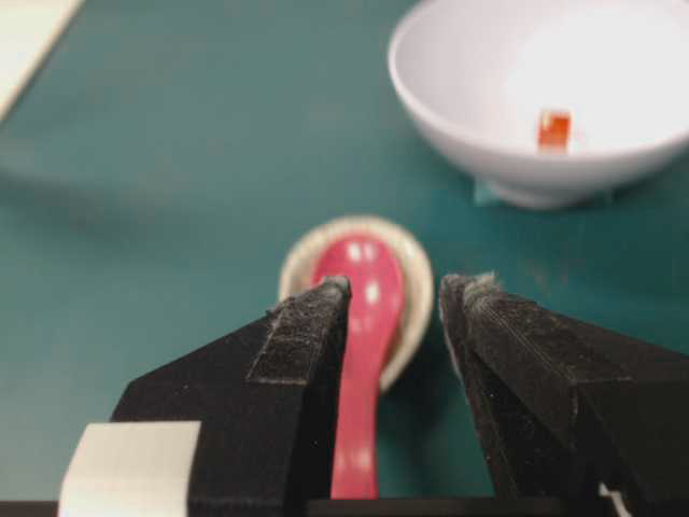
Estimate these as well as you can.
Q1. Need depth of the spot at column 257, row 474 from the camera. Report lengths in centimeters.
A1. 7.2cm

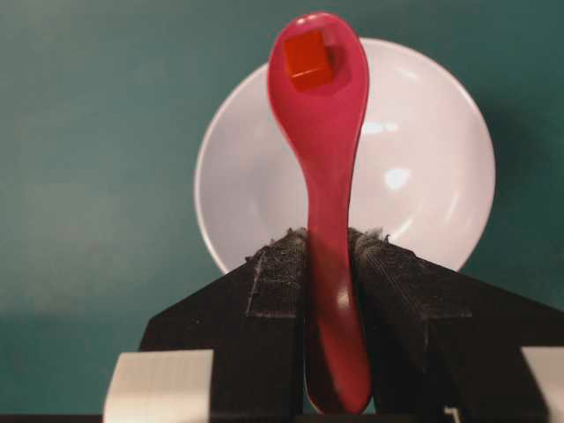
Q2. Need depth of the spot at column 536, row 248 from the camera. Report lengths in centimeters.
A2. 31.8cm

